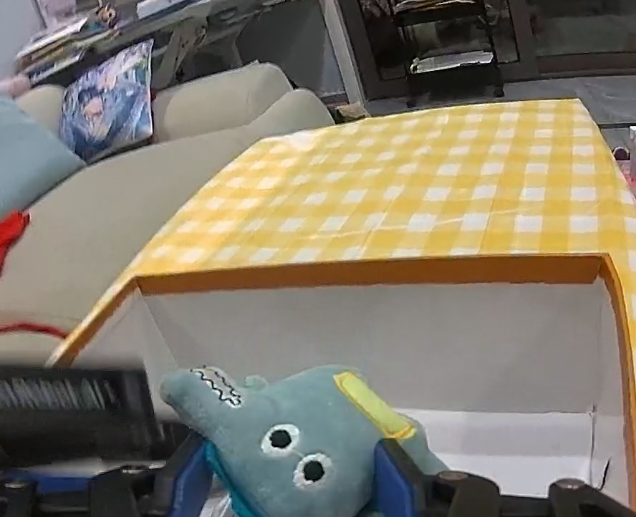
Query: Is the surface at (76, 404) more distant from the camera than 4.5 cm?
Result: Yes.
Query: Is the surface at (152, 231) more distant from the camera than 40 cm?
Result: Yes.
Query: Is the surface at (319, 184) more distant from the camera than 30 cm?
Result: Yes.
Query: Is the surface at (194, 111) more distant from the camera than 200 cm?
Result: No.
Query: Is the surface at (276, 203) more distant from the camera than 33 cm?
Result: Yes.
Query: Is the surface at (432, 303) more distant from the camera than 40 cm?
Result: No.
